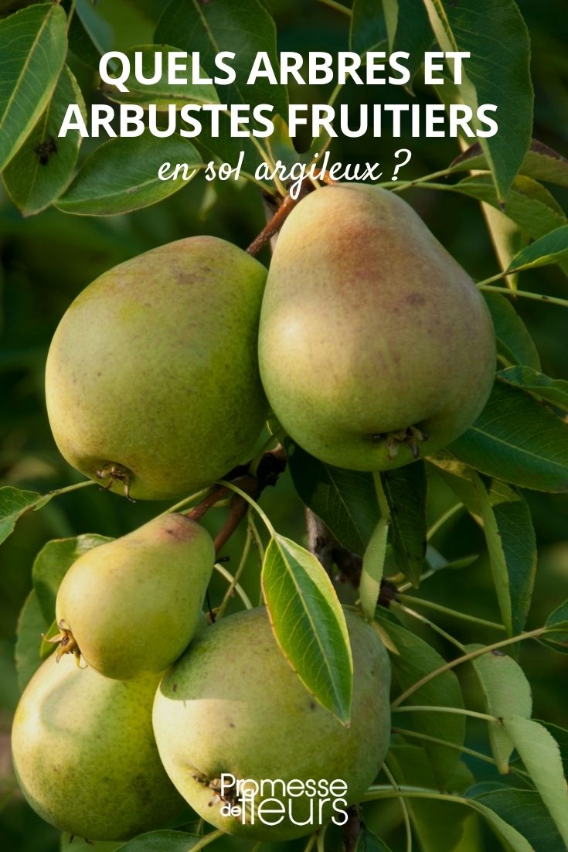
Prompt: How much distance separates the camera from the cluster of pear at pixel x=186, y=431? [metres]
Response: 0.560 m

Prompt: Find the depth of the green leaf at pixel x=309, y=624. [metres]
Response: 0.537 m

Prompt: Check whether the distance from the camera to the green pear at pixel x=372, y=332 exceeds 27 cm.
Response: yes

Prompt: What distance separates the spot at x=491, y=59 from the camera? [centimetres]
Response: 59.7 cm

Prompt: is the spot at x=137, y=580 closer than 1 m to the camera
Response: yes

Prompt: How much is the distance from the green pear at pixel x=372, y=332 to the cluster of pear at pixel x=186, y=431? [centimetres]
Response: 7.1 cm

